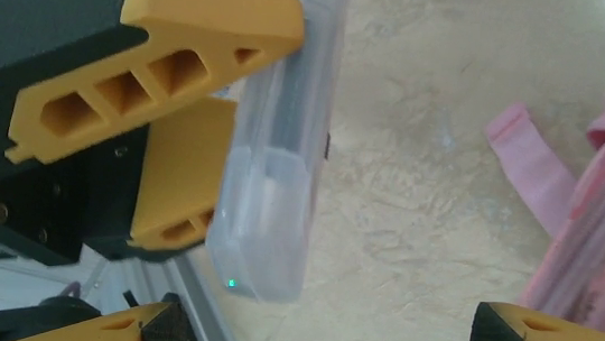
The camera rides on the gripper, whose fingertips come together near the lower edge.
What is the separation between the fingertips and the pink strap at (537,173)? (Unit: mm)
176 millimeters.
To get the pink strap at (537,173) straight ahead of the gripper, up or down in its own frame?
Down.
